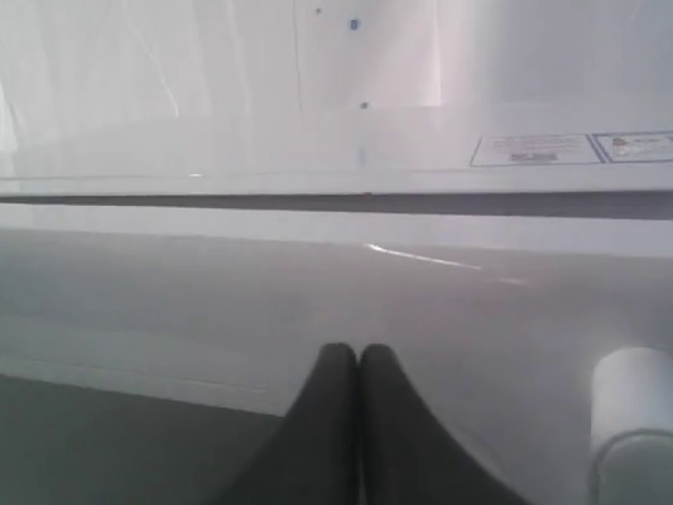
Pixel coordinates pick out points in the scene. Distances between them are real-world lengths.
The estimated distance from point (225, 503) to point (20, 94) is 0.778 metres.
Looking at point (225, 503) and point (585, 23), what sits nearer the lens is point (225, 503).
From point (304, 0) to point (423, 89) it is 0.143 metres.
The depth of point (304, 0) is 0.594 metres.
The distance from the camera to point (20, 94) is 0.728 metres.
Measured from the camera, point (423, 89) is 0.590 metres away.
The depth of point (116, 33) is 0.667 metres.
